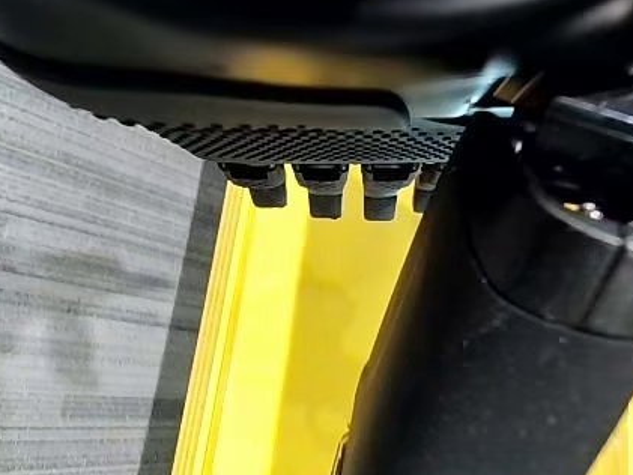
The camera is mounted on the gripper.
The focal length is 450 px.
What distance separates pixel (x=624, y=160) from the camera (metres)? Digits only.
0.058
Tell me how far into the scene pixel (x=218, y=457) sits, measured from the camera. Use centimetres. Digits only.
50.8
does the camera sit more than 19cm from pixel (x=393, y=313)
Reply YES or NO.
NO
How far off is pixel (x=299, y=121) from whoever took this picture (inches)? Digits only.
2.9
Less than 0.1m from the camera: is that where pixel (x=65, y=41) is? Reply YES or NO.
YES
